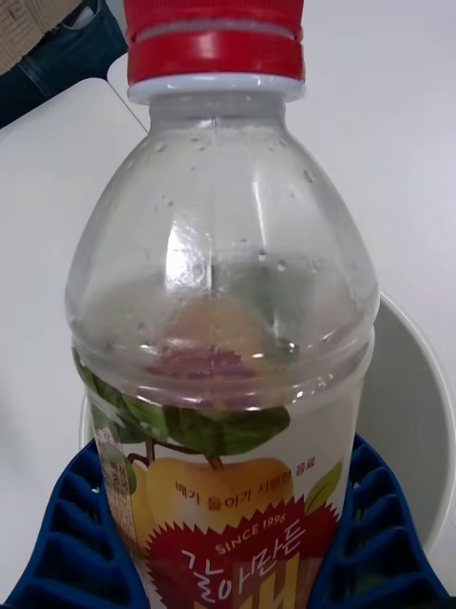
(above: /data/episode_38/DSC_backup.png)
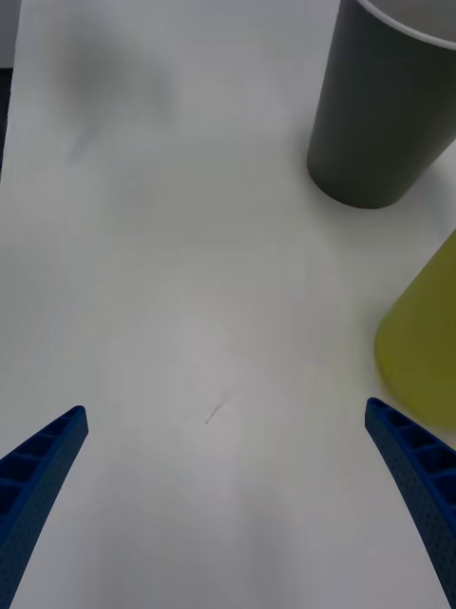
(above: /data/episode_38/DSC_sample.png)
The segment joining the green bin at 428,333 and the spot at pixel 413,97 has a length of 8.8 inches.
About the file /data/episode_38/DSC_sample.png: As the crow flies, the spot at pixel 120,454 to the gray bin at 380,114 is 16.8 inches.
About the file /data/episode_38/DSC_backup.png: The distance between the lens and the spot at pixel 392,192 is 18.6 inches.
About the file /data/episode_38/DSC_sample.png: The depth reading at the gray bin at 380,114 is 15.0 inches.
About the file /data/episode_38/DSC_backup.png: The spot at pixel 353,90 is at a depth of 20.8 inches.
